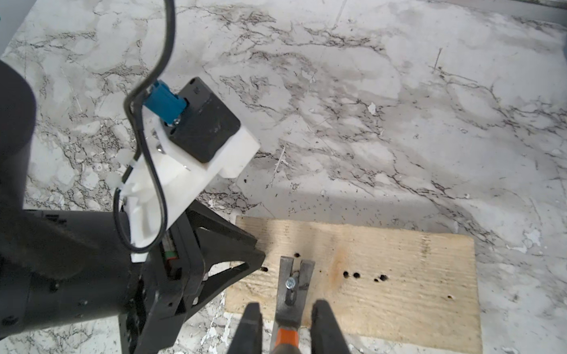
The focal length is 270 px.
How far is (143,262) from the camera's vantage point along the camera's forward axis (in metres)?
0.144

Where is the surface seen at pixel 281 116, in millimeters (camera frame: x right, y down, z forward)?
(-3, -66, 313)

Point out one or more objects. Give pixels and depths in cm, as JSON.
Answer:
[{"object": "blue plug", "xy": [165, 101], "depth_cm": 12.5}]

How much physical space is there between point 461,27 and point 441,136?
0.123 m

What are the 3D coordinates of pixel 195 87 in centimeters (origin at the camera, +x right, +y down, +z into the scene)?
(-4.5, -4.3, 13.6)

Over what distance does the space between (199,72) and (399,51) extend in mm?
246

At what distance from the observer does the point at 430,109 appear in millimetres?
282

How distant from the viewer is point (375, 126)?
289mm

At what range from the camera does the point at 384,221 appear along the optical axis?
268 mm

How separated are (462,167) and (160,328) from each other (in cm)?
27.9

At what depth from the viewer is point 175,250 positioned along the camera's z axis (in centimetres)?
15.1

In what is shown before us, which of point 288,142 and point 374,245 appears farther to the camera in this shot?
point 288,142

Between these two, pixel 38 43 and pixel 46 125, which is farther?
pixel 38 43

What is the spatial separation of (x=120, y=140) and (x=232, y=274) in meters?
0.258

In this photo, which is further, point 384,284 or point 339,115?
point 339,115

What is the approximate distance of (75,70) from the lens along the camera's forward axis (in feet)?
1.286

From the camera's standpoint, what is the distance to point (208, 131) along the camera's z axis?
131 millimetres

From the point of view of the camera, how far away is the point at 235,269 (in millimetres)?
201
